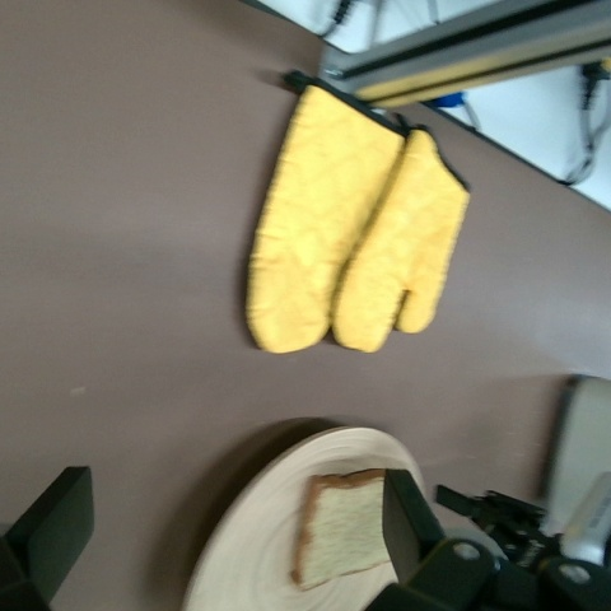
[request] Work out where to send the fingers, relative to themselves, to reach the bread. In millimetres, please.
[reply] right 81, down 201, forward 318
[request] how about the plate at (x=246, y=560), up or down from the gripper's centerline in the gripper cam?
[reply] down
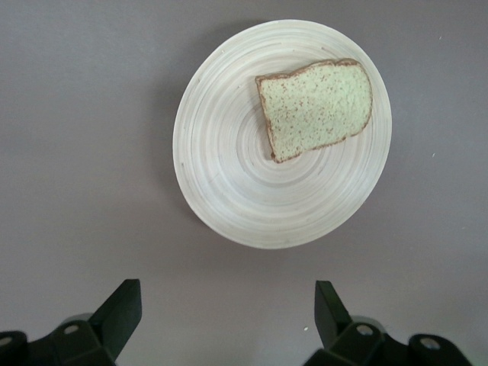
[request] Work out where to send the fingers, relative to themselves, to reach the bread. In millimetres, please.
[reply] right 102, up 148, forward 234
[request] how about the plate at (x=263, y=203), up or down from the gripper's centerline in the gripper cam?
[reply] up
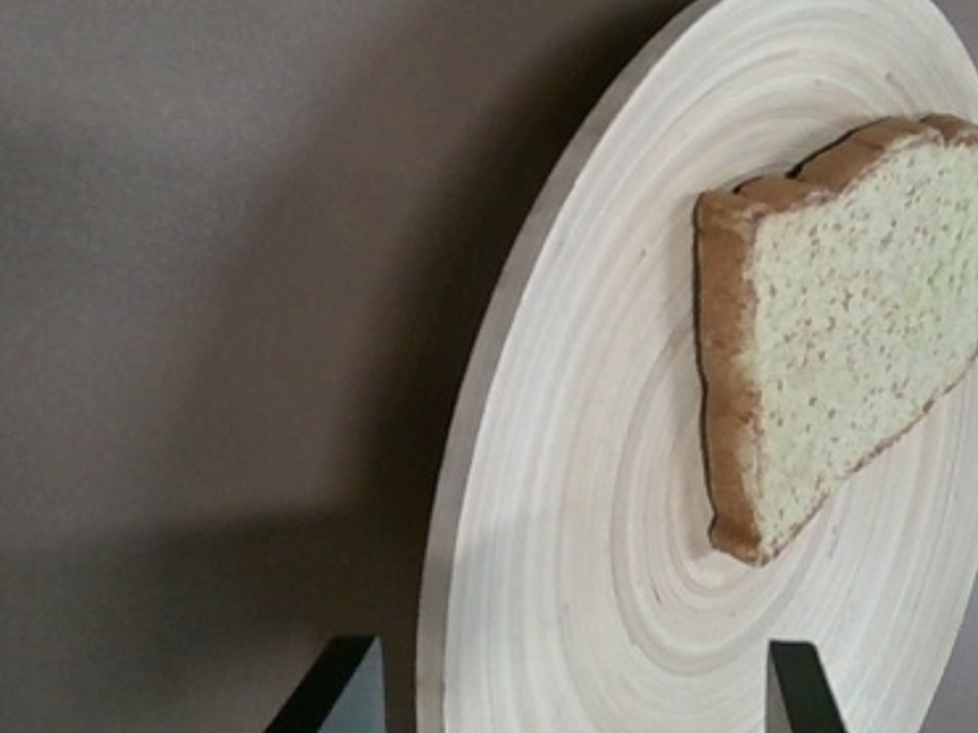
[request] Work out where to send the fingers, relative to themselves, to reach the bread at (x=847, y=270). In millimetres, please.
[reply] right 73, up 71, forward 148
